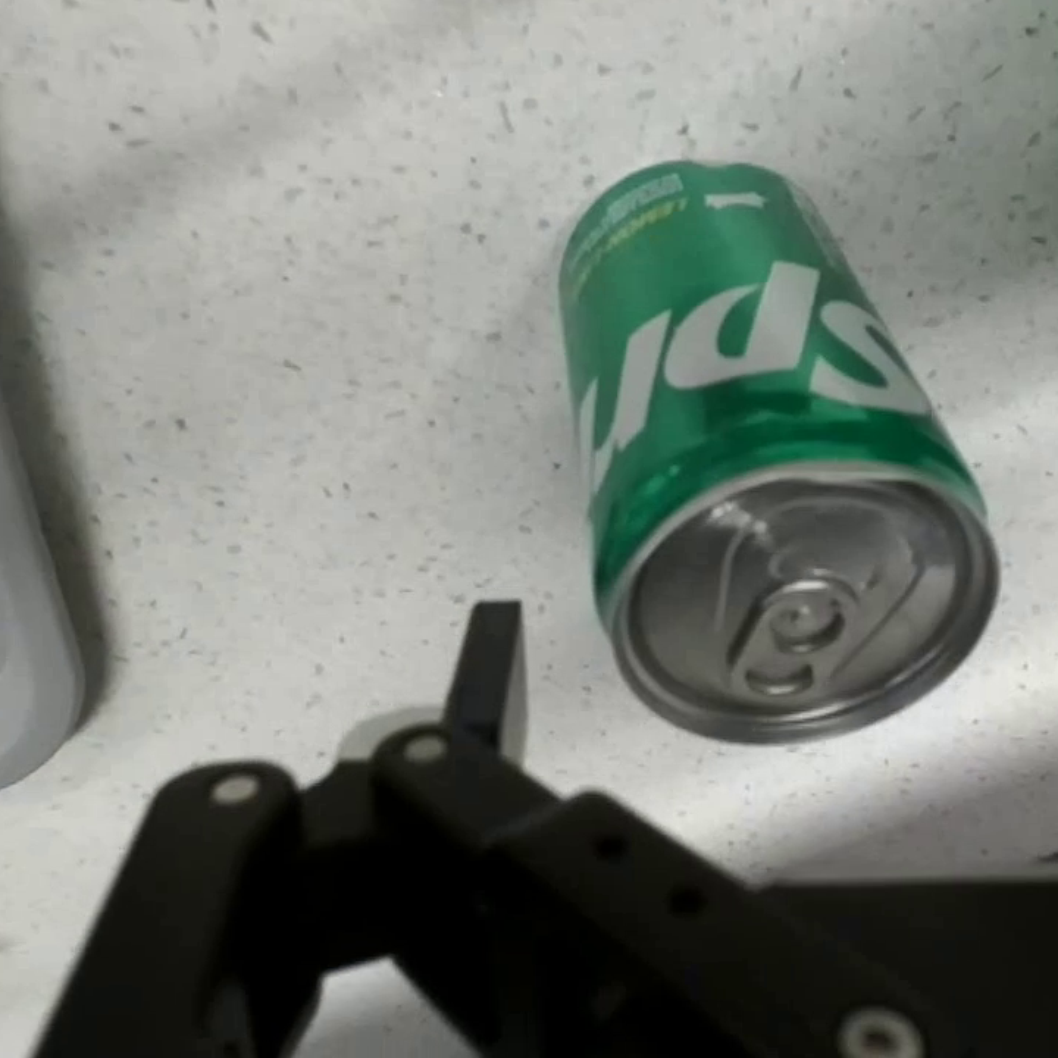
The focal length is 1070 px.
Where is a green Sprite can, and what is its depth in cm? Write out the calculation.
Pixel: (795, 570)
Endpoints: (587, 489), (929, 404)
Span in pixels = sqrt((929 - 587)**2 + (489 - 404)**2) = 352 px
Real span ~ 4.9 cm
Depth = focal length * real span / span in pixels = 1070 * 4.9 / 352 = 14.9 cm
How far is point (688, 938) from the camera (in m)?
0.078
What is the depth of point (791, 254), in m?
0.173
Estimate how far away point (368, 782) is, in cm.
11.4
